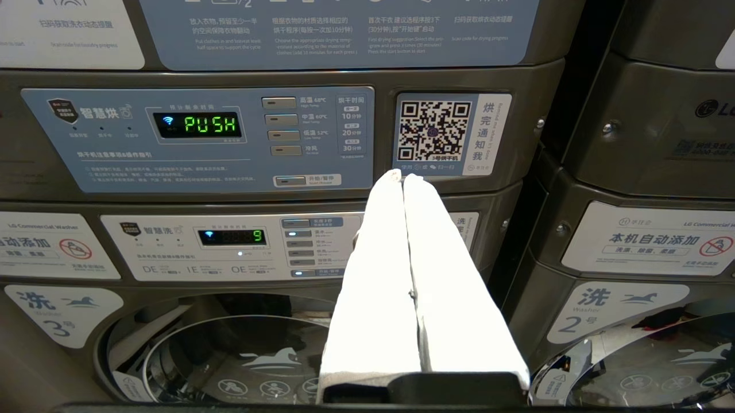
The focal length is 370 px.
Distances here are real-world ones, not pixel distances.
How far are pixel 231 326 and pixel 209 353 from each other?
96 mm

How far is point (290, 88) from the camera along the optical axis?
30.1cm

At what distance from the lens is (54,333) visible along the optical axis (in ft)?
1.923

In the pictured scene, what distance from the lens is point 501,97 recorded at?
32.6cm

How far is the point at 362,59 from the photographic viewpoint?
29.1 centimetres

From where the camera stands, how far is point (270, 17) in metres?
0.267

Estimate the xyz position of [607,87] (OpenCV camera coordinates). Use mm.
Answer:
(226, -117, 351)

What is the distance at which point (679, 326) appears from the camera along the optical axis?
0.579 meters

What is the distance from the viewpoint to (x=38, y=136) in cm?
33.2

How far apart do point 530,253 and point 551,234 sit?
53 millimetres

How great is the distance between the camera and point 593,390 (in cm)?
70.6

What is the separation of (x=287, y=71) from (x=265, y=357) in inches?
19.45

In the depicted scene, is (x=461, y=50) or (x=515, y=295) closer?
(x=461, y=50)

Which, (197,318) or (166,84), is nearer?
(166,84)

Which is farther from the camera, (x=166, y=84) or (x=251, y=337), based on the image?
(x=251, y=337)

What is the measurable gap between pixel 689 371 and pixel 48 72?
996mm

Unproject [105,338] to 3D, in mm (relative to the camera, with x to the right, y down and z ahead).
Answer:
(-417, 203, 591)

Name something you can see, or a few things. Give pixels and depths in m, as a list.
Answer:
- control panel (195,137): 0.328 m
